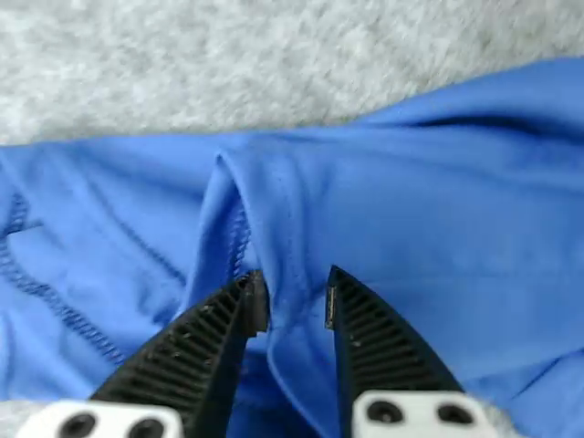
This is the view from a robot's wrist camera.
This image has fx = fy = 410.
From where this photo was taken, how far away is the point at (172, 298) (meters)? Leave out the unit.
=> 0.154
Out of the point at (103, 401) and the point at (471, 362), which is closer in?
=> point at (103, 401)
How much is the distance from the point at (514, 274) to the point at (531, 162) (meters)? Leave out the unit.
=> 0.038
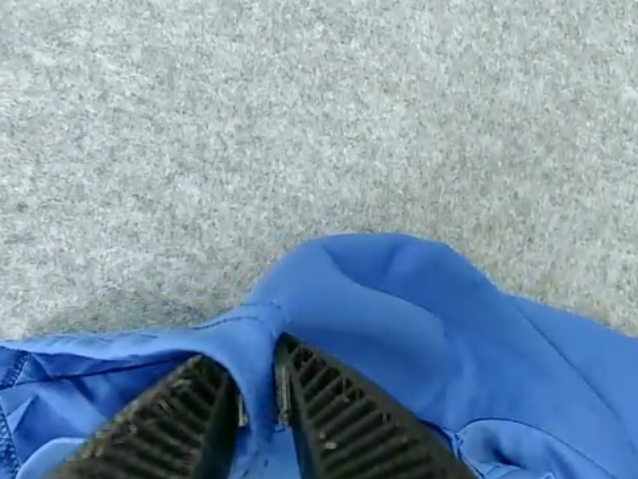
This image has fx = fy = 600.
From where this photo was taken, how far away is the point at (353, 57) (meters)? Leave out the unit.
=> 0.315
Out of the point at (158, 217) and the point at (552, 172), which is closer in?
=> point at (158, 217)
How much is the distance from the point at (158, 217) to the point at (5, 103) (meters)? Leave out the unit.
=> 0.087
